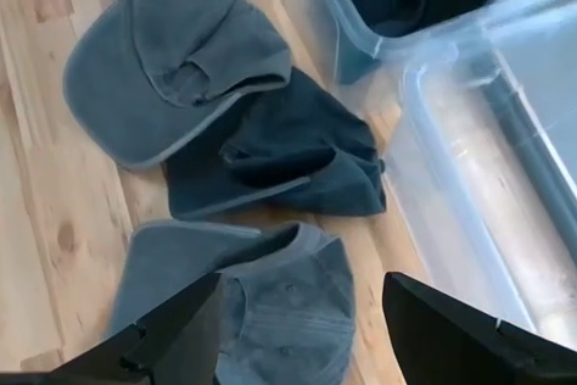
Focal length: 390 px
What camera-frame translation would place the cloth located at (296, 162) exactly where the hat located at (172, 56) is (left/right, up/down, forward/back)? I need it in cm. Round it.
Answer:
13 to the left, 13 up, 10 forward
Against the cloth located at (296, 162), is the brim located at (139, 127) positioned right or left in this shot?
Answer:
left
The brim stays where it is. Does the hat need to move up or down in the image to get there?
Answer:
down
